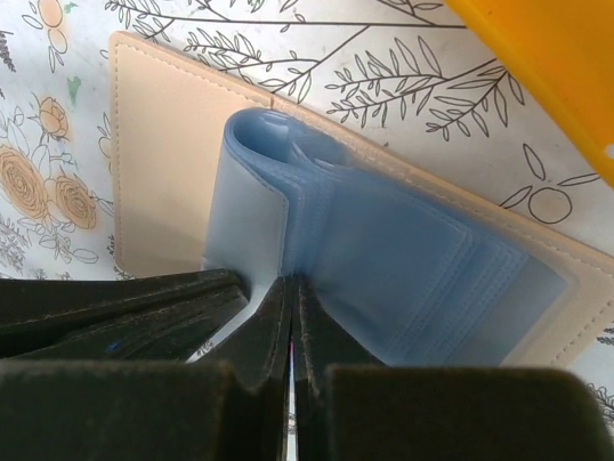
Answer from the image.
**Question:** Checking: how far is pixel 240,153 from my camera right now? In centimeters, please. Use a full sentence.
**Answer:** The z-distance from the camera to pixel 240,153 is 12.4 centimeters.

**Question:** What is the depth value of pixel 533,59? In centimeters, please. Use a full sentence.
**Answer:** The camera sees pixel 533,59 at a depth of 6.5 centimeters.

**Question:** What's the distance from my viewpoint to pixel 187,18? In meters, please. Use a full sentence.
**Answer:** The camera is separated from pixel 187,18 by 0.130 meters.

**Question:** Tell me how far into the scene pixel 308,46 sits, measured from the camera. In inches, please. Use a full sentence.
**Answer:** In camera coordinates, pixel 308,46 has a depth of 4.6 inches.

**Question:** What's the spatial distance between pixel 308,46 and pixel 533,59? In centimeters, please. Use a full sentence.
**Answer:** In the real scene, pixel 308,46 and pixel 533,59 are separated by 6.5 centimeters, point to point.

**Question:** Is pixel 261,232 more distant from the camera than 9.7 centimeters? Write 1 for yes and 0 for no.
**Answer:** 1

